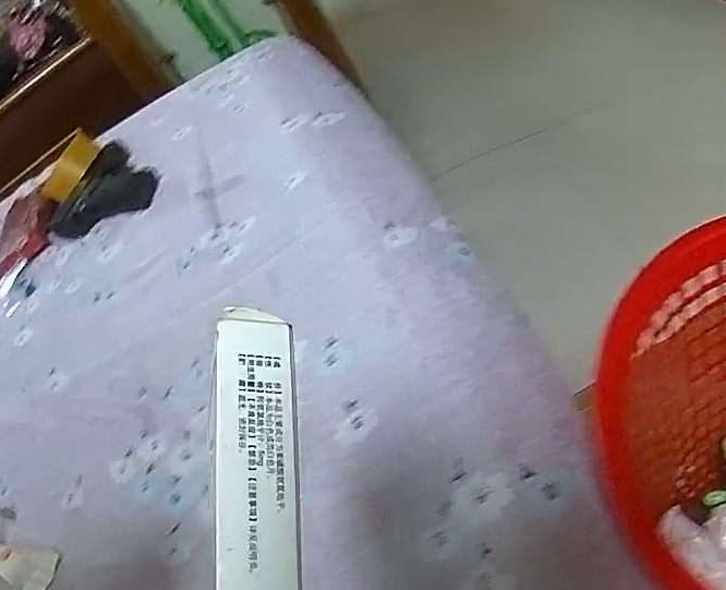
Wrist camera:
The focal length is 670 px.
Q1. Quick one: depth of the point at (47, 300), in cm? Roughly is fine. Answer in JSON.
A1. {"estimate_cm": 53}

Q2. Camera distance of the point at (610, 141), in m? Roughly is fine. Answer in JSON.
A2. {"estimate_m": 1.61}

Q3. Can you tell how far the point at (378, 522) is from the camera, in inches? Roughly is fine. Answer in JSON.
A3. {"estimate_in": 10}

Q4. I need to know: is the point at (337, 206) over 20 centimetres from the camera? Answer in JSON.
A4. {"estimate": true}

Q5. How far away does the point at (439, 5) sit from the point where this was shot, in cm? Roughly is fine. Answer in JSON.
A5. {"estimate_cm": 260}

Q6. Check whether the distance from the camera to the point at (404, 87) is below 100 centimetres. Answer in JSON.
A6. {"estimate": false}

